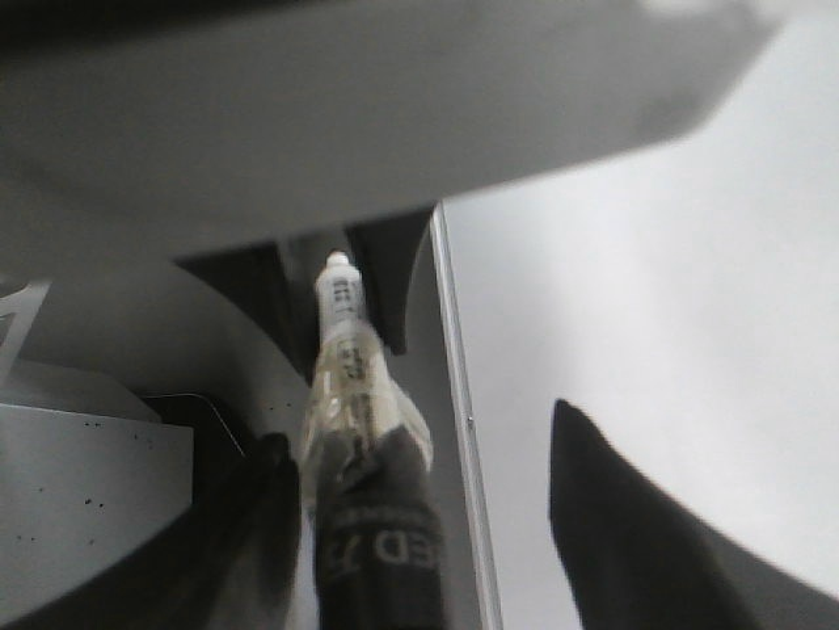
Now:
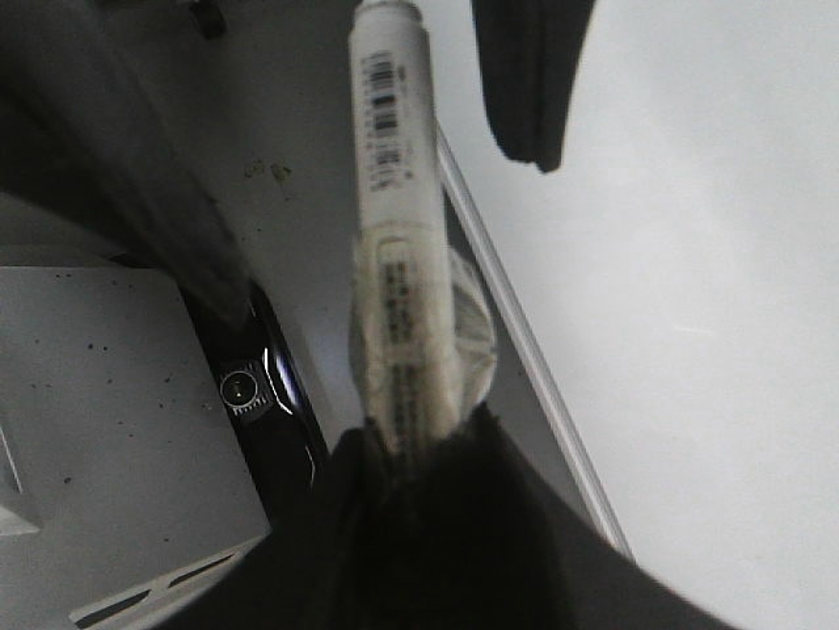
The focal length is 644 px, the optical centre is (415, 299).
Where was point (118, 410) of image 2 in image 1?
[88, 575]
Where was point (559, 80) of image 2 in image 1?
moved
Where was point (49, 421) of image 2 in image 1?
[21, 578]
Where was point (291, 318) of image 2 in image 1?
hidden
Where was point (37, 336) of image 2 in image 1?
[45, 485]
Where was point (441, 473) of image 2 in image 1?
on the gripper
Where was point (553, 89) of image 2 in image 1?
moved
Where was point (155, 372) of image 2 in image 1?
[137, 538]
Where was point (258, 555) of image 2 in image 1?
on the gripper
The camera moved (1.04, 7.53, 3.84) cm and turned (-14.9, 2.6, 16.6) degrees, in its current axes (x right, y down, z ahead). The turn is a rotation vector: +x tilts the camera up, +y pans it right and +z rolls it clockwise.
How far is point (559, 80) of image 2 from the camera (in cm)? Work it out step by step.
Match in image 1: it moved, so can't triangulate
Depth: about 11.5 cm
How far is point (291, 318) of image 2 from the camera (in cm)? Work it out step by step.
Match in image 1: hidden, so can't triangulate
Depth: about 107.1 cm
